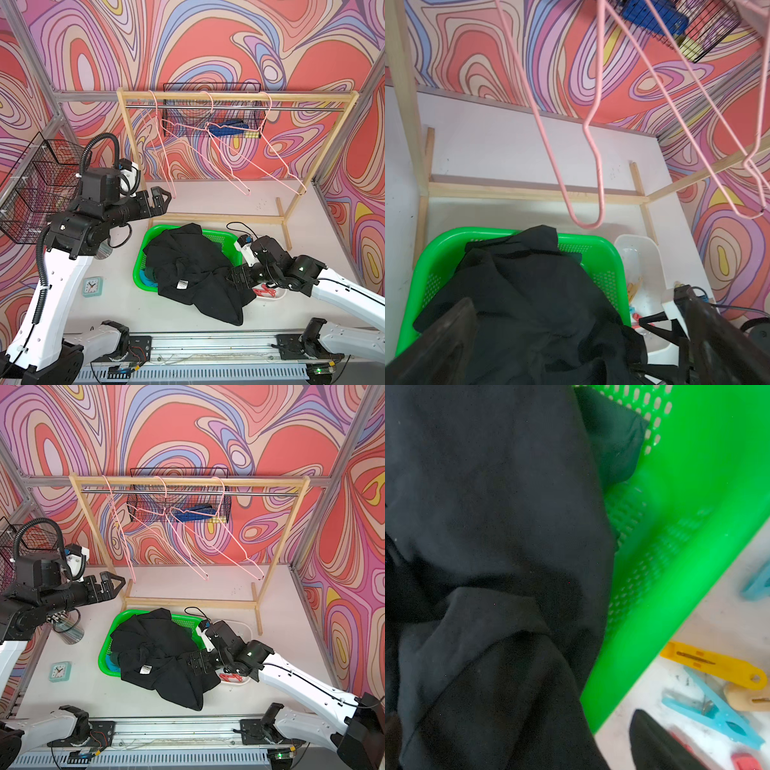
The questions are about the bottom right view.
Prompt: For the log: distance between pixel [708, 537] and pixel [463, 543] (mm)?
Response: 125 millimetres

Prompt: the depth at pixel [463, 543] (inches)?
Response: 5.4 inches

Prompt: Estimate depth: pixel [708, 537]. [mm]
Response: 134 millimetres

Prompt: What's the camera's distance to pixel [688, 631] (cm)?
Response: 21.8 centimetres

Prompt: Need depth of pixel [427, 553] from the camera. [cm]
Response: 13.9 centimetres

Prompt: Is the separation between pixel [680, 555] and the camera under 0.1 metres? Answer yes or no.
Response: no

